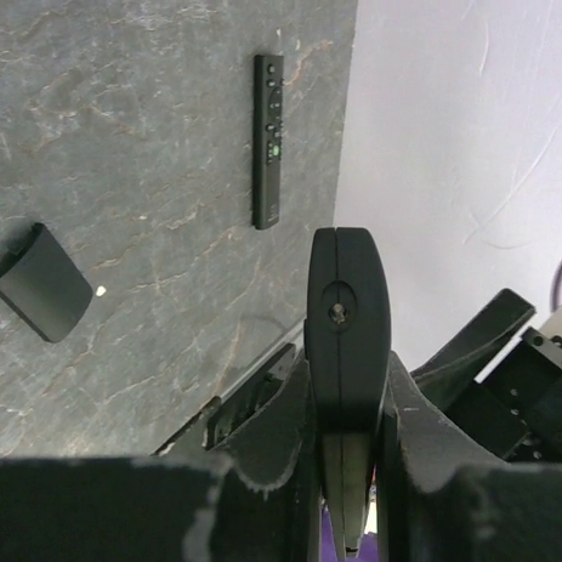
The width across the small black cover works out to 1.5 in.
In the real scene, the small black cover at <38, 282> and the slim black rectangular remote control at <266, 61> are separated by 10.6 in, point to point.
